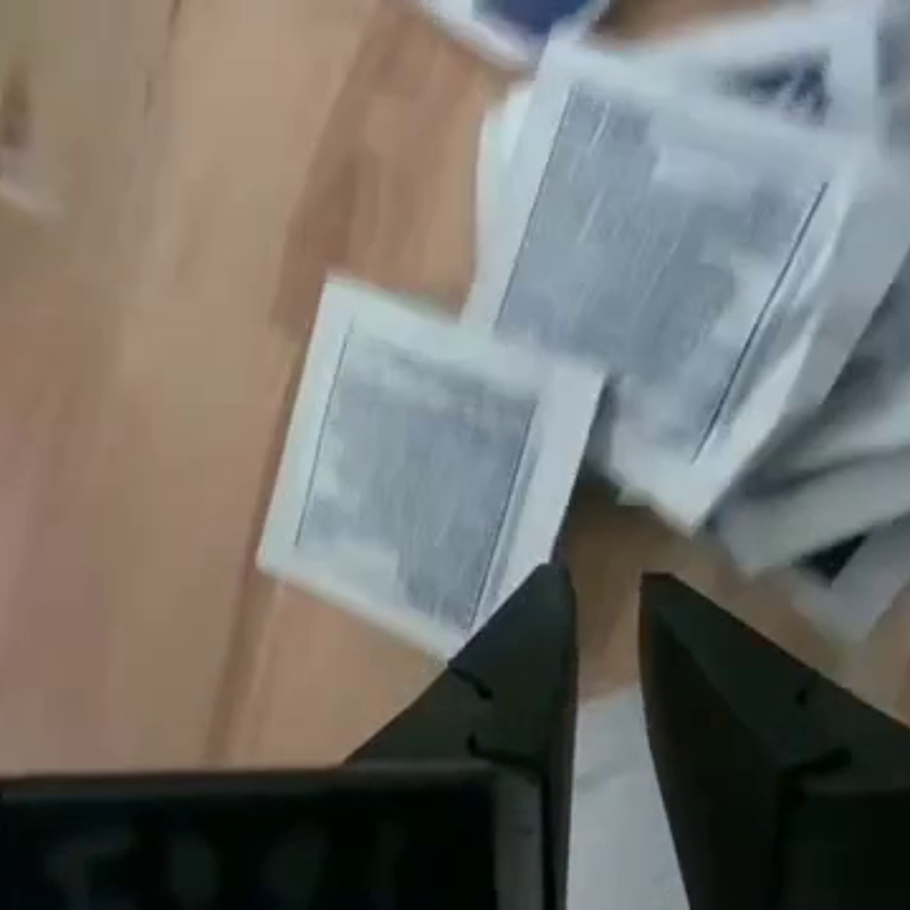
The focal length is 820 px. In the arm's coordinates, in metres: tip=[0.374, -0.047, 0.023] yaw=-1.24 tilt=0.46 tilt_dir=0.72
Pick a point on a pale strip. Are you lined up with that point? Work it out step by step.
Pale strip: pixel (602, 774)
Spot straight below the gripper: (620, 596)
Gap right in the image ≈ -0.002 m
Gap up in the image ≈ -0.026 m
Image right, in the arm's axes = (cos(yaw), sin(yaw)) = (cos(-1.24), sin(-1.24)) = (0.325, -0.946)
Image up, in the arm's axes = (-sin(yaw), cos(yaw)) = (0.946, 0.325)
Move = gap right * image right + gap up * image up = -0.002 * (0.325, -0.946) + (-0.026) * (0.946, 0.325) = (-0.025, -0.007) m
New position = tip + move = (0.374, -0.047) + (-0.025, -0.007) = (0.349, -0.054) m
Length of the move = sqrt((-0.025)^2 + (-0.007)^2) = 0.026 m
Lined up (within 0.02 m)? 0.026 >= 0.02, so no
